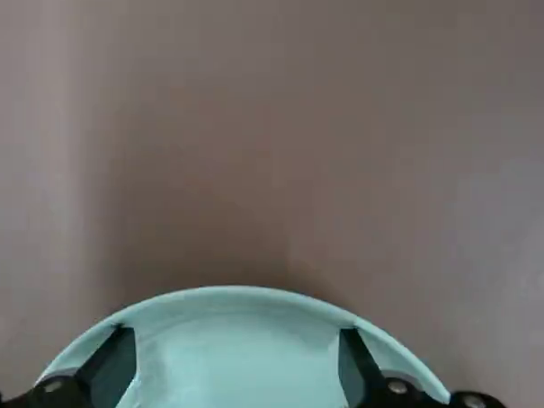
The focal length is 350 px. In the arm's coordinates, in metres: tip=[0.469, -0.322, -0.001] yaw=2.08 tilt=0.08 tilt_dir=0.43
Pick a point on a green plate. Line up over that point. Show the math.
Green plate: at (237, 376)
Spot straight below the gripper: (239, 333)
Gap right in the image ≈ -0.001 m
Gap up in the image ≈ -0.020 m
Image right, in the arm's axes = (cos(yaw), sin(yaw)) = (cos(2.08), sin(2.08)) = (-0.487, 0.873)
Image up, in the arm's axes = (-sin(yaw), cos(yaw)) = (-0.873, -0.487)
Move = gap right · image right + gap up · image up = -0.001 · (-0.487, 0.873) + (-0.020) · (-0.873, -0.487) = (0.018, 0.009) m
Goal = tip + move = (0.469, -0.322) + (0.018, 0.009) = (0.487, -0.313) m
Length of the move = √(0.018² + 0.009²) = 0.02012 m
Lined up before the move (within 0.02 m)? 0.02012 ≥ 0.02, so no
